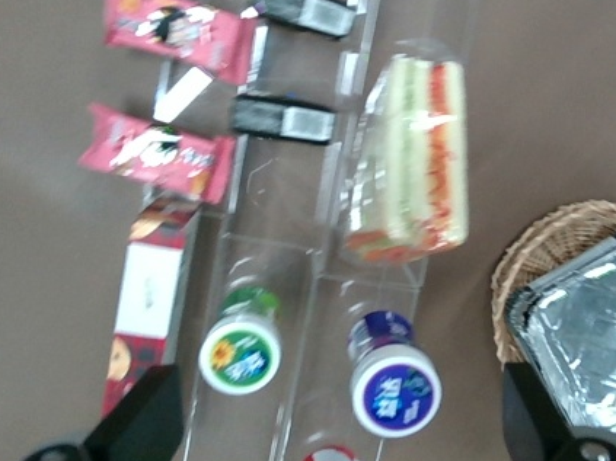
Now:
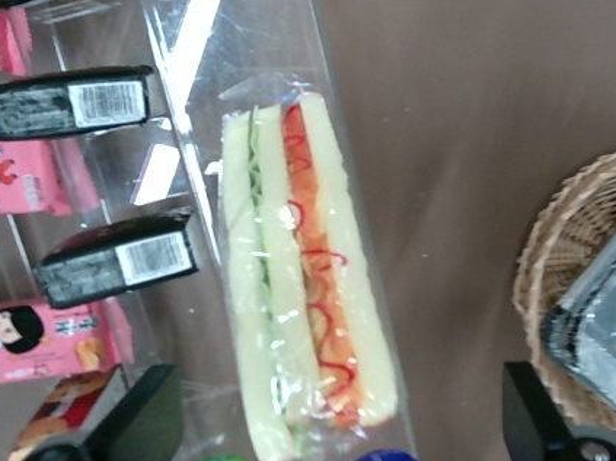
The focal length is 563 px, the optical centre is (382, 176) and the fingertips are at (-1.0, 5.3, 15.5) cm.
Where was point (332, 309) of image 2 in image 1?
[442, 178]
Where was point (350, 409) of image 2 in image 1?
[441, 228]
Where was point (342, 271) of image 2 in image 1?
[452, 162]
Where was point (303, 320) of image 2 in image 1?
[425, 176]
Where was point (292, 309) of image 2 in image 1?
[421, 168]
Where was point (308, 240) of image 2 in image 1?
[435, 139]
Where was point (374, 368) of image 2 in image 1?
[459, 215]
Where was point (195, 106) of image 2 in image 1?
[378, 42]
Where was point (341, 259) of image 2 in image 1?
[452, 156]
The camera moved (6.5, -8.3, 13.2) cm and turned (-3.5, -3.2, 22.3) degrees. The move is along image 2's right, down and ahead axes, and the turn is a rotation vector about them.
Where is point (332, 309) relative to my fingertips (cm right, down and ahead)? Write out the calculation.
In image 1: (442, 178)
Lens distortion: small
Corrected for the turn = (442, 178) rotated by (3.5, 3.2, -22.3) degrees = (463, 115)
Disparity in y = 115 - 309 = -194 px
Pixels from centre = 115 - 176 = -61 px
Depth = (focal length × move down - pixels from centre × move ahead) / disparity = (563 × (-8.3) - (-61) × 13.2) / (-194) = (-4672.9 - (-805.2)) / (-194) = -3867.7 / (-194) = 19.9 cm
Right of the camera = (x - centre x) × depth / focal length = (332 - 382) × 19.9 / 563 = -1.8 cm
Down from the camera = (y - centre y) × depth / focal length = (309 - 176) × 19.9 / 563 = 4.7 cm
Offset = (right, down, depth) - fingertips = (-1.8, 4.7, 19.9) - (-1.0, 5.3, 15.5) = (-0.8, -0.6, 4.4) cm
Between the fingers? no
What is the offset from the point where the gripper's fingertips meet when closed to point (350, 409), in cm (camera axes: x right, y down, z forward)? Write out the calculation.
In image 1: (441, 228)
Lens distortion: small
Corrected for the turn = (441, 228) rotated by (3.5, 3.2, -22.3) degrees = (481, 162)
Disparity in y = 162 - 409 = -247 px
Pixels from centre = 162 - 176 = -14 px
Depth = (focal length × move down - pixels from centre × move ahead) / disparity = (563 × (-8.3) - (-14) × 13.2) / (-247) = (-4672.9 - (-184.8)) / (-247) = -4488.1 / (-247) = 18.2 cm
Right of the camera = (x - centre x) × depth / focal length = (350 - 382) × 18.2 / 563 = -1.0 cm
Down from the camera = (y - centre y) × depth / focal length = (409 - 176) × 18.2 / 563 = 7.5 cm
Offset = (right, down, depth) - fingertips = (-1.0, 7.5, 18.2) - (-1.0, 5.3, 15.5) = (0.0, 2.2, 2.7) cm
Between the fingers? no
